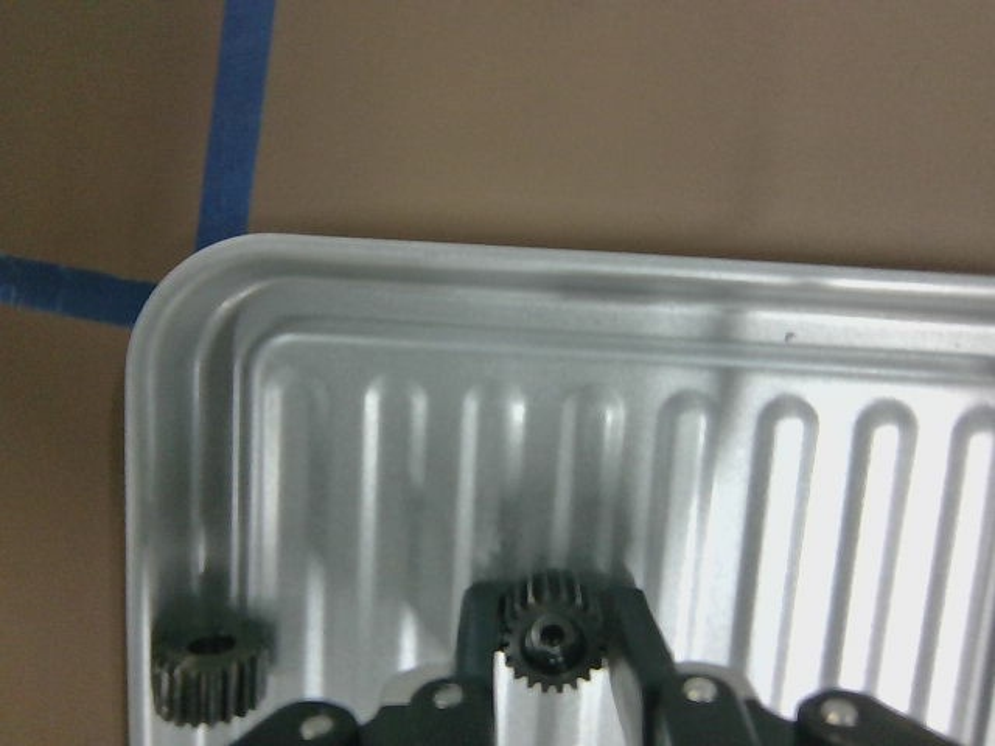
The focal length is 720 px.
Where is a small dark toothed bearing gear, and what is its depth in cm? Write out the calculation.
Location: (551, 613)
Opposite edges: (553, 571), (553, 689)
Apparent size = 689 - 571 = 118 px
Physical size: about 2.3 cm
Distance = focal length * physical size / apparent size = 720 * 2.3 / 118 = 14.0 cm
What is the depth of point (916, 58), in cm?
14.1
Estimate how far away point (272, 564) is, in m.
0.15
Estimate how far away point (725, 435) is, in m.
0.15
